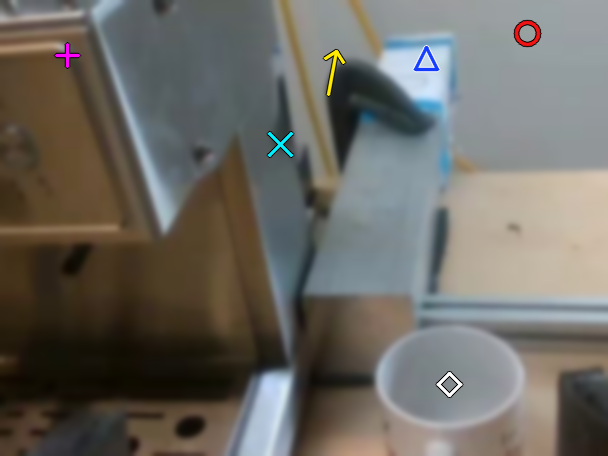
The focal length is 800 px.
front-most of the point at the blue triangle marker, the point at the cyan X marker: The point at the cyan X marker
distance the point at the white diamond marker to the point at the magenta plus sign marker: 0.294 m
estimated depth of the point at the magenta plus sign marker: 0.302 m
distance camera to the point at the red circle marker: 1.119 m
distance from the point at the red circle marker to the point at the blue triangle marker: 0.369 m
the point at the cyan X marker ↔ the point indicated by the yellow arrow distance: 0.704 m
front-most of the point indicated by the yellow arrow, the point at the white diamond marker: The point at the white diamond marker
